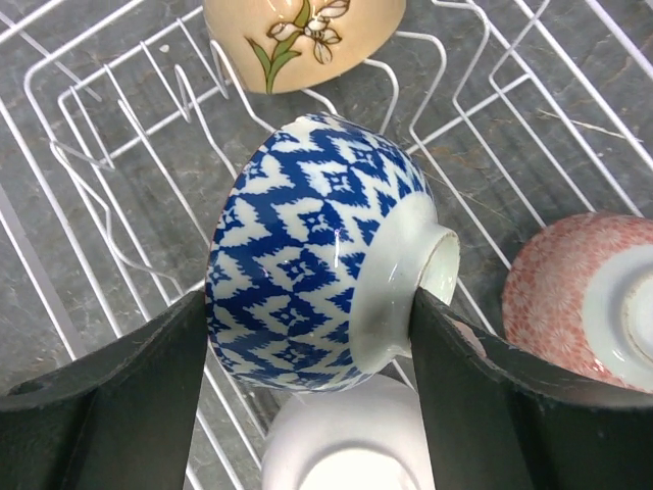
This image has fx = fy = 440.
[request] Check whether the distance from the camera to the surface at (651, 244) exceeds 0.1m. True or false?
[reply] true
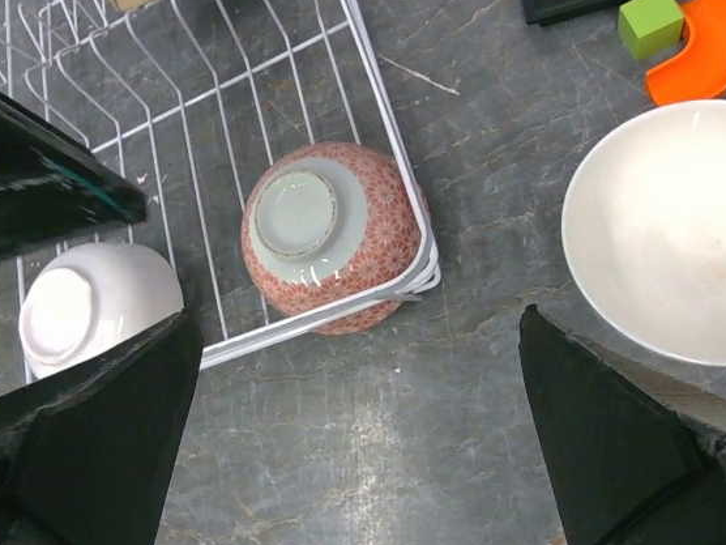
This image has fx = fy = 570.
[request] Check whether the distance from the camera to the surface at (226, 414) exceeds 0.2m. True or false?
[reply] true
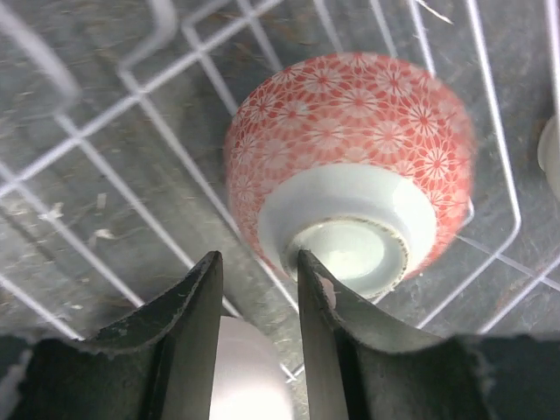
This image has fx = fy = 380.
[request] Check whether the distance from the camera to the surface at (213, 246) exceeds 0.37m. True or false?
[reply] false
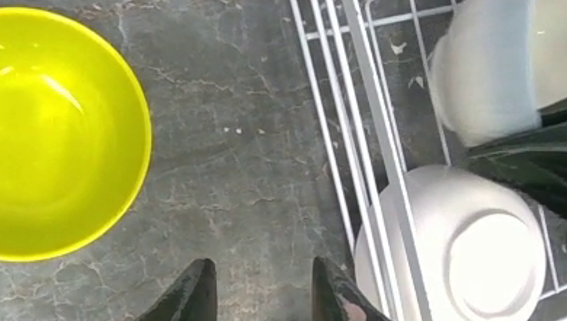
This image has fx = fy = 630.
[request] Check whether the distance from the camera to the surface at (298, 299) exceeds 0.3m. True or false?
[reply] true
